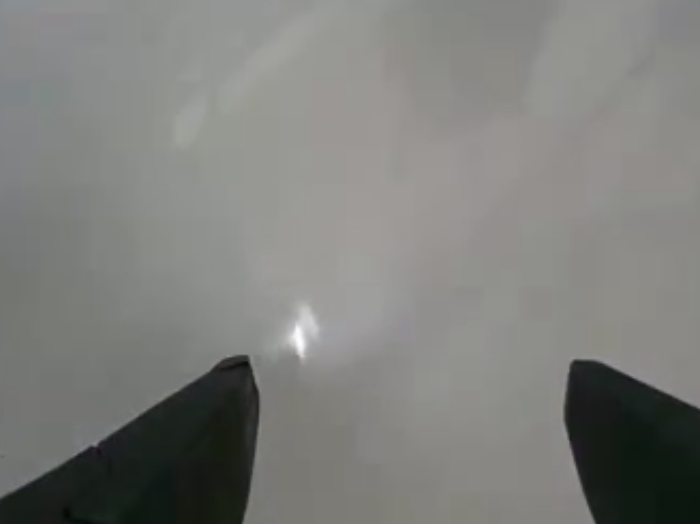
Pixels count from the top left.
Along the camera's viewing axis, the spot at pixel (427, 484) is 20.9 cm out.
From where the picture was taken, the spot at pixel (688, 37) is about 25.4 cm away.
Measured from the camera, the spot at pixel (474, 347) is 21.8 cm away.
